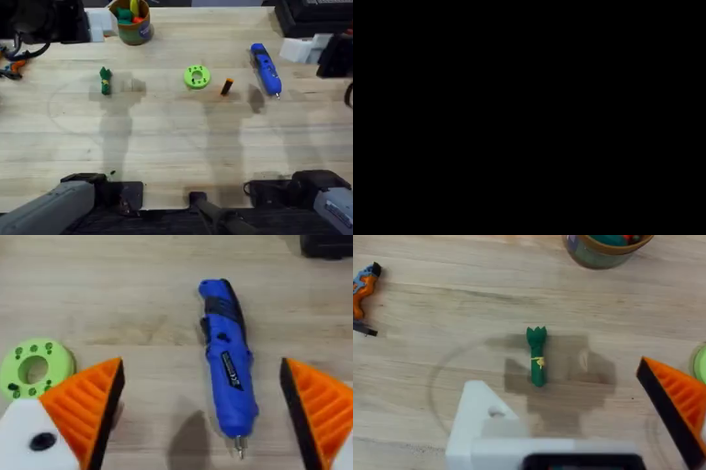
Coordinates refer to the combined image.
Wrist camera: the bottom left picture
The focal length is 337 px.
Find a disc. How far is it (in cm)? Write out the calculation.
Pixel: (34, 366)
Opposite edges: (0, 388), (64, 347)
Apparent span = sqrt((64 - 0)^2 + (388 - 347)^2) = 76 px
True span: about 8.9 cm
Distance from the camera = focal length * true span / apparent span = 337 * 8.9 / 76 = 39.5 cm
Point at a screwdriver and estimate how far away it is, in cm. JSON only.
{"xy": [226, 364], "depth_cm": 38.7}
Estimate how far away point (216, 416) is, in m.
0.408
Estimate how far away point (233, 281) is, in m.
0.476
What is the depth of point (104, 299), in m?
0.472
